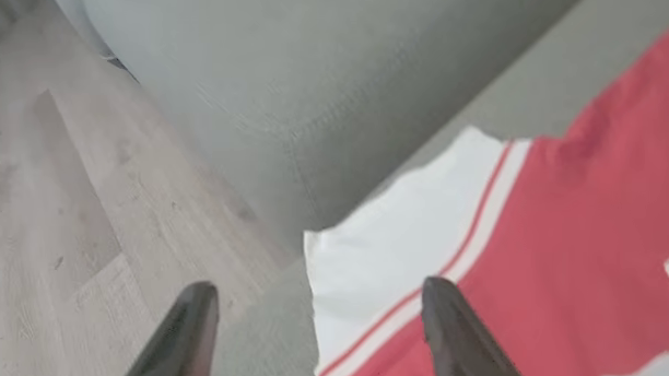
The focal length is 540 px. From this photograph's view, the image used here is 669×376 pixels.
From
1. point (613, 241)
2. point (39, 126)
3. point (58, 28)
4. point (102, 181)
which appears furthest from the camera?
point (58, 28)

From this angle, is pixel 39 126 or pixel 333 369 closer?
pixel 333 369

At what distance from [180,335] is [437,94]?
17.40 inches

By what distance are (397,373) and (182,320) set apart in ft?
0.519

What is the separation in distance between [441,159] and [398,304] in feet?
0.346

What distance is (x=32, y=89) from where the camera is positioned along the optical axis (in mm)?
2099

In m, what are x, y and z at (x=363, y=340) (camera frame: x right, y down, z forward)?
(0.014, 0.072, 0.247)

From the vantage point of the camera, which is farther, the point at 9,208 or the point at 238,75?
the point at 9,208

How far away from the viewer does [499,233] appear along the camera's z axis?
255 mm

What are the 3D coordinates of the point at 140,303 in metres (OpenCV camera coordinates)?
(-0.357, 0.212, 0.953)

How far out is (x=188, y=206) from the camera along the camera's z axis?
1.087 metres

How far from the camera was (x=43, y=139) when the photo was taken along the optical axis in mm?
1688

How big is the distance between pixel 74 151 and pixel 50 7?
172.0 centimetres

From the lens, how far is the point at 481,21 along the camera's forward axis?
50.4 centimetres

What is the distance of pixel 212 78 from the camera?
600 millimetres

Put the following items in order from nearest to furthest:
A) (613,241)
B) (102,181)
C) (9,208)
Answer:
(613,241), (102,181), (9,208)

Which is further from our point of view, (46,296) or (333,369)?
(46,296)

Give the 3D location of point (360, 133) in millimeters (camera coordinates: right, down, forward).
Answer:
(22, -47, 486)

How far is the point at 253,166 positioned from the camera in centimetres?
53.8

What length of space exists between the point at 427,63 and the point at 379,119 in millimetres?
66

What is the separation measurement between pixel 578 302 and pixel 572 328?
0.012 m

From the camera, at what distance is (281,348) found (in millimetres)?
286

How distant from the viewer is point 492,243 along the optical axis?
0.253 metres
